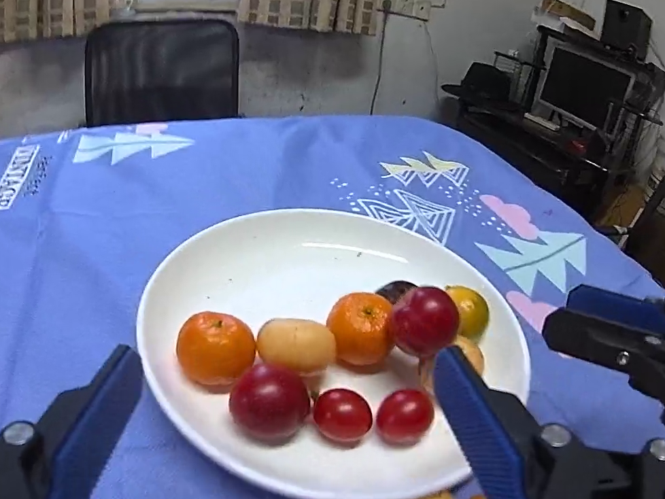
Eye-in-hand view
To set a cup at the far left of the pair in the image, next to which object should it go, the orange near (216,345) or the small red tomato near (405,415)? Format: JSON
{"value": "the orange"}
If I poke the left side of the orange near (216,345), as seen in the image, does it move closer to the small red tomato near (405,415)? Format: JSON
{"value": "yes"}
